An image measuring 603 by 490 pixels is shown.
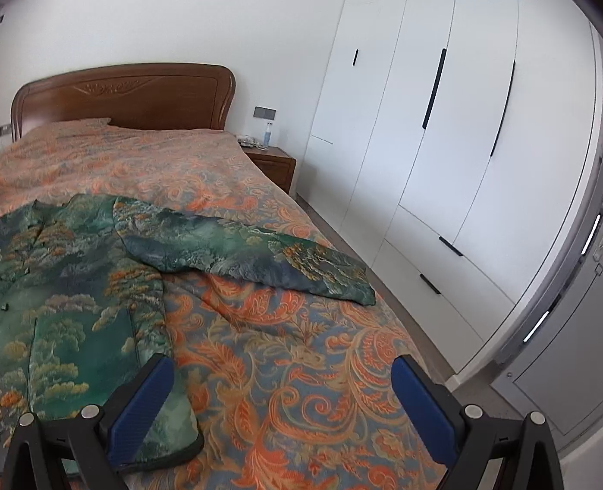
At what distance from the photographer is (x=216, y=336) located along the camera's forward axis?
1.023 feet

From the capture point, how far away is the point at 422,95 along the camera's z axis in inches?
48.34

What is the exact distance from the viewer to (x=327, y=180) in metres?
2.08

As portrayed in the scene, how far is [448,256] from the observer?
1.16m

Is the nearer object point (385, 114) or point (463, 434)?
point (463, 434)

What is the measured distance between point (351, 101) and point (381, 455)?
6.742 feet

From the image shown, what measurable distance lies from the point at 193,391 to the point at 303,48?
2.43 meters

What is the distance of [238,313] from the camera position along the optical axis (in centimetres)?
35.6

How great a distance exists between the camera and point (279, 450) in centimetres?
19.2

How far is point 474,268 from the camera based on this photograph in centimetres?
102.2

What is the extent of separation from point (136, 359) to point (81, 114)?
1.98 metres

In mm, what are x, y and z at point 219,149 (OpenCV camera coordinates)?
(-397, -487, 1226)

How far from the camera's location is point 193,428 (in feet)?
0.56

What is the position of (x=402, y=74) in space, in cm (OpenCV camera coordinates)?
(63.6, -107.0, 132.6)

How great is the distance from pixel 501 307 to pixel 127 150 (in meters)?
1.81

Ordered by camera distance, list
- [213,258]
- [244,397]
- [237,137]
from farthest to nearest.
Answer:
[237,137] > [213,258] > [244,397]

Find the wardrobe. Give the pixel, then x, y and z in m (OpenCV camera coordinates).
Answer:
[438,151], at (0.705, -0.499, 1.190)

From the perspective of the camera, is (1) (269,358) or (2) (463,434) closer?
(2) (463,434)
